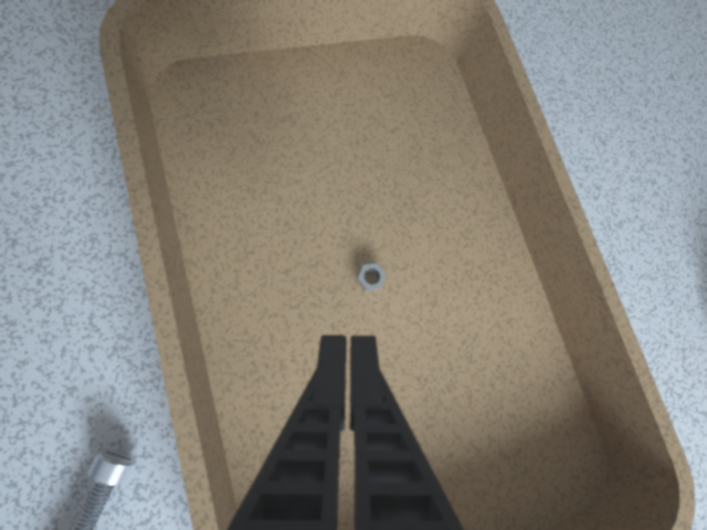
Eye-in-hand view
camera-to-nut at pixel <377, 272> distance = 19.2 cm.
camera-to-bolt at pixel <105, 477> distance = 14.5 cm.
camera-to-tray at pixel <412, 188> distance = 21.2 cm.
